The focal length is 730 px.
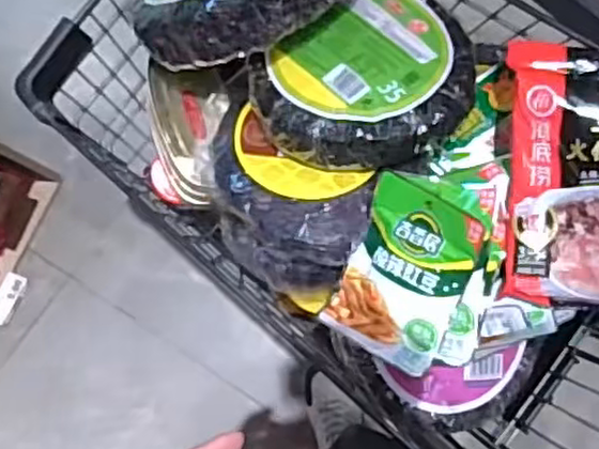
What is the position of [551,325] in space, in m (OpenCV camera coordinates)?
(0.229, 0.091, 0.626)

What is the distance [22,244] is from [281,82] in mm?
854

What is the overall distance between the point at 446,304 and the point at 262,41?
0.264 meters

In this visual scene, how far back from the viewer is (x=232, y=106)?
0.720m

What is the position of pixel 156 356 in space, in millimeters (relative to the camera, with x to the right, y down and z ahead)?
(-247, 242, 1358)

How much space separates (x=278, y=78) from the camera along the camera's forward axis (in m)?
0.652

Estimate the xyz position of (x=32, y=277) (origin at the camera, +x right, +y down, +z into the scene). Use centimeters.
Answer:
(-45.3, 9.7, 136.0)

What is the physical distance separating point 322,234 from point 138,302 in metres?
0.787

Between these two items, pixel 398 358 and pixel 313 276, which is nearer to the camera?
pixel 398 358

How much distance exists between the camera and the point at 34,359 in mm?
1352

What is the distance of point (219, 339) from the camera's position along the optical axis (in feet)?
4.397

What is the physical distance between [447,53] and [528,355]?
30.7 centimetres

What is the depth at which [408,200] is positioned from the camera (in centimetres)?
61.4

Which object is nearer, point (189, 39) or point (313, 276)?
point (189, 39)

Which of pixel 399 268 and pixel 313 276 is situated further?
pixel 313 276

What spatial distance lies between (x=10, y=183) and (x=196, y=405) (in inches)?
19.60

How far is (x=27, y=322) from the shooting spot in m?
1.354

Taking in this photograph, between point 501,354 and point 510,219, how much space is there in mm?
150

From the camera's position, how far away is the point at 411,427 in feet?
2.198

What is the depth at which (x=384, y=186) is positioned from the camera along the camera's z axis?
2.040 ft

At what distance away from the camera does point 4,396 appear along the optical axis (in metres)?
1.347
